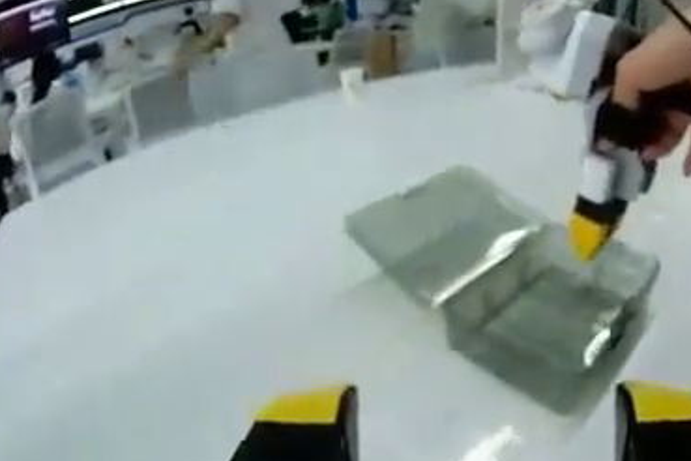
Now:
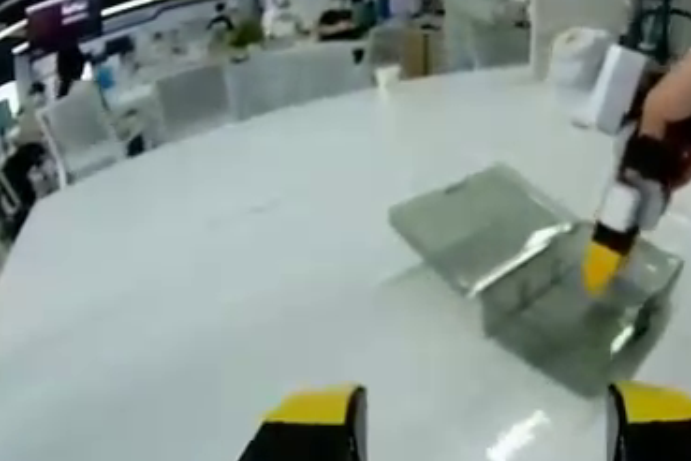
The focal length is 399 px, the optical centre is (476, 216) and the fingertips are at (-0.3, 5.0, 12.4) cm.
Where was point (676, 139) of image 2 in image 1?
[652, 107]
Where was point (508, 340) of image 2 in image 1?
[474, 353]
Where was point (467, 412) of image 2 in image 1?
[438, 427]
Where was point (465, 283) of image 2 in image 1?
[427, 294]
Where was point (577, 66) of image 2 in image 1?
[547, 33]
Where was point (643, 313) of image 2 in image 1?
[618, 320]
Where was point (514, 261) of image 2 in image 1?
[478, 269]
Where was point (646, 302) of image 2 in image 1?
[622, 308]
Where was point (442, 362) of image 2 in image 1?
[409, 377]
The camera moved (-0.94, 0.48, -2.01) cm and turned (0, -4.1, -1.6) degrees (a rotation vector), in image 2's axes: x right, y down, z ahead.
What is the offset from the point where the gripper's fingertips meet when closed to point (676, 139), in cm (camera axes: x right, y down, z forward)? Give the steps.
Same point in image 1: (652, 107)
Lens distortion: too large to triangulate
Depth ≈ 25.2 cm
Right of the camera ≈ 14.1 cm
Down from the camera ≈ -5.4 cm
Offset = (right, down, depth) - fingertips = (14.1, -5.4, 25.2) - (-0.3, 5.0, 12.4) = (14.4, -10.4, 12.8) cm
Would closing now pinch that exact spot? no
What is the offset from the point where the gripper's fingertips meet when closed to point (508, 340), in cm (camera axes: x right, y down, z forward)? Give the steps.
Same point in image 1: (474, 353)
Lens distortion: too large to triangulate
Depth ≈ 32.3 cm
Right of the camera ≈ 2.7 cm
Down from the camera ≈ 10.4 cm
Offset = (right, down, depth) - fingertips = (2.7, 10.4, 32.3) - (-0.3, 5.0, 12.4) = (3.0, 5.4, 19.9) cm
Would closing now pinch that exact spot? no
